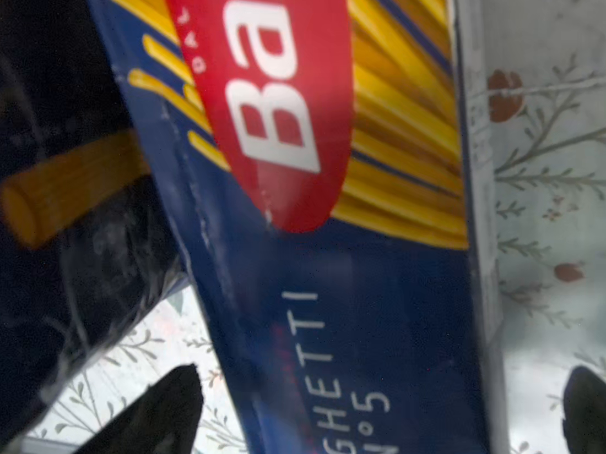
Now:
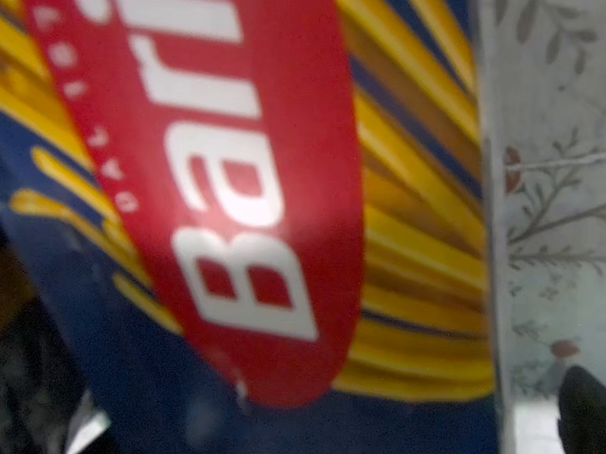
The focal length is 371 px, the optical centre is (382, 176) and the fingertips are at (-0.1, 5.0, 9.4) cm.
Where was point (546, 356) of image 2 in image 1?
[549, 278]
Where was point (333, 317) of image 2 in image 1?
[331, 153]
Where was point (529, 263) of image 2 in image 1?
[531, 184]
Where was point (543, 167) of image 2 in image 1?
[544, 91]
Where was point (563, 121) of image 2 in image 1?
[562, 47]
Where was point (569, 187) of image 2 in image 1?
[569, 110]
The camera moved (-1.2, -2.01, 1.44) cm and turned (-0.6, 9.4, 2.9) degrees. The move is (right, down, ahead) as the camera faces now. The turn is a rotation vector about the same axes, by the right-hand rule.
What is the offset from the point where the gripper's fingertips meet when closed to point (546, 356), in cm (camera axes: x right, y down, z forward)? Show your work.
Match in image 1: (549, 278)
Lens distortion: small
Corrected for the turn = (549, 278) rotated by (0.6, -9.4, -2.9) degrees = (484, 262)
Parallax in y = 262 - 356 = -94 px
Pixels from centre = 262 - 176 = 86 px
Depth = (focal length * move down - pixels from centre * move ahead) / parallax = (371 * (-2.01) - 86 * 1.44) / (-94) = (-745.71 - 123.84) / (-94) = -869.55 / (-94) = 9.3 cm
Right of the camera ≈ 4.1 cm
Down from the camera ≈ 4.2 cm
From the fingertips = (right, down, depth) - fingertips = (4.1, 4.2, 9.3) - (-0.1, 5.0, 9.4) = (4.2, -0.8, -0.1) cm
If I closed now, would that point be between the fingertips? maybe
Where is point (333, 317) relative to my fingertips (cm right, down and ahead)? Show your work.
Match in image 1: (331, 153)
Lens distortion: small
Corrected for the turn = (331, 153) rotated by (0.6, -9.4, -2.9) degrees = (266, 152)
Parallax in y = 152 - 317 = -165 px
Pixels from centre = 152 - 176 = -24 px
Depth = (focal length * move down - pixels from centre * move ahead) / parallax = (371 * (-2.01) - (-24) * 1.44) / (-165) = (-745.71 - (-34.56)) / (-165) = -711.15 / (-165) = 4.3 cm
Right of the camera = (x - centre x) * depth / focal length = (333 - 382) * 4.3 / 371 = -0.6 cm
Down from the camera = (y - centre y) * depth / focal length = (317 - 176) * 4.3 / 371 = 1.6 cm
From the fingertips = (right, down, depth) - fingertips = (-0.6, 1.6, 4.3) - (-0.1, 5.0, 9.4) = (-0.5, -3.4, -5.1) cm
If I closed now, would that point be between the fingertips? no
